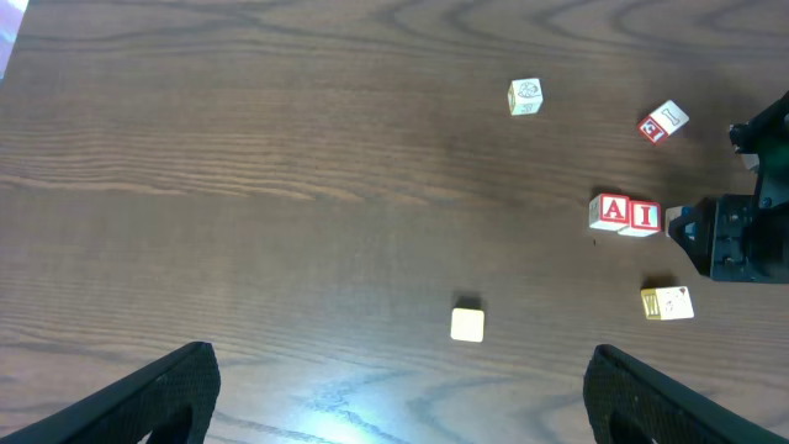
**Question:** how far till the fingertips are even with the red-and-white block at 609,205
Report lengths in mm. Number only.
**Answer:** 303

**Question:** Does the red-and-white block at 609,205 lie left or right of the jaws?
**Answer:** right

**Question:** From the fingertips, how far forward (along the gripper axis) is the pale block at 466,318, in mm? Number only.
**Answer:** 241

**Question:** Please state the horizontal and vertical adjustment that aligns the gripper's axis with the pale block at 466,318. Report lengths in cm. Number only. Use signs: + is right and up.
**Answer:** [6.8, -18.6]

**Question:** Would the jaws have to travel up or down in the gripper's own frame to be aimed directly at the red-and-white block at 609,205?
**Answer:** down

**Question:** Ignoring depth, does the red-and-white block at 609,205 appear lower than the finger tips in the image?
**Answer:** no

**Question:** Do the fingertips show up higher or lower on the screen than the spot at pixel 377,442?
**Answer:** higher

